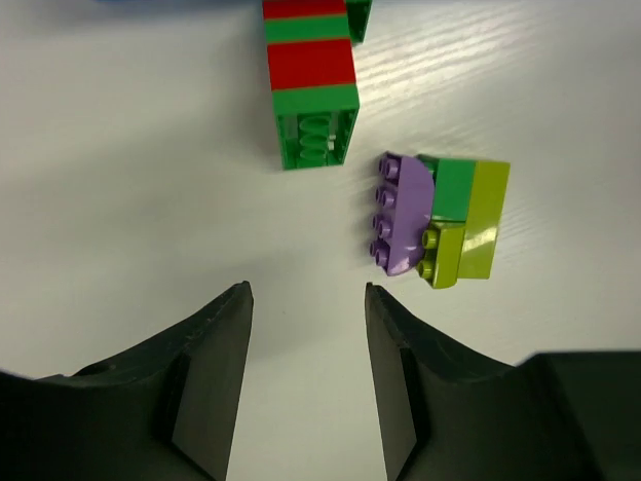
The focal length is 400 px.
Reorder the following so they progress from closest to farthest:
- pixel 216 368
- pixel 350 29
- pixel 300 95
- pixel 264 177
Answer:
pixel 216 368 → pixel 300 95 → pixel 350 29 → pixel 264 177

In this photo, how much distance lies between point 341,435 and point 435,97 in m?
0.23

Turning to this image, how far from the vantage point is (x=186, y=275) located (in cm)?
23.6

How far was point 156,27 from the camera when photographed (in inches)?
7.84

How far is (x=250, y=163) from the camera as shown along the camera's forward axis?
0.22 meters

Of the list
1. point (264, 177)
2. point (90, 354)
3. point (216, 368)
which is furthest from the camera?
point (90, 354)

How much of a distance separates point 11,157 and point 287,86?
16.2 cm

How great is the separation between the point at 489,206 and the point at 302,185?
0.10 m

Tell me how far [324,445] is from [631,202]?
0.26 metres

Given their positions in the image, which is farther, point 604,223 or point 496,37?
point 604,223

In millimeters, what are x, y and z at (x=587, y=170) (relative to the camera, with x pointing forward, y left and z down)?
(238, -160, -42)

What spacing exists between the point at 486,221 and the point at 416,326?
0.13 meters

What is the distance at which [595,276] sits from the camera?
25.8 centimetres

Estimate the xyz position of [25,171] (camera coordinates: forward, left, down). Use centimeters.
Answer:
(21.3, 15.6, -3.7)

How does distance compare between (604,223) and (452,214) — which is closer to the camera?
(452,214)

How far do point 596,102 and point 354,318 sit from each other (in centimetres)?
18.9

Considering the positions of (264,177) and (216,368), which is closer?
(216,368)

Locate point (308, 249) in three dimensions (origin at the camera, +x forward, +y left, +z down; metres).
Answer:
(0.237, 0.007, 0.005)

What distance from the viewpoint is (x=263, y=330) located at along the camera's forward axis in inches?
9.82

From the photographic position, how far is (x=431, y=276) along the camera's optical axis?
0.20 meters

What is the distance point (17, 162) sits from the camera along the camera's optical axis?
0.21 m

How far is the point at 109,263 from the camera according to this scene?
23.0cm

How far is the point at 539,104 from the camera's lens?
225 mm
